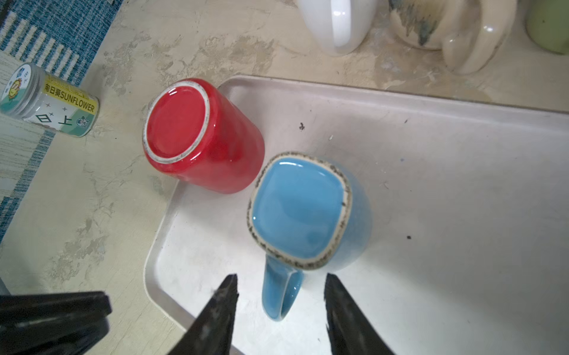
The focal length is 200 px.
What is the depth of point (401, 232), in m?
0.171
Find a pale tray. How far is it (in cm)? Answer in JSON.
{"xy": [430, 215], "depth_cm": 16.6}
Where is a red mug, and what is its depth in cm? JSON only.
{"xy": [185, 129], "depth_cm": 16.7}
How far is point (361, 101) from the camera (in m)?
0.206
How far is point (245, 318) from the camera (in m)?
0.197
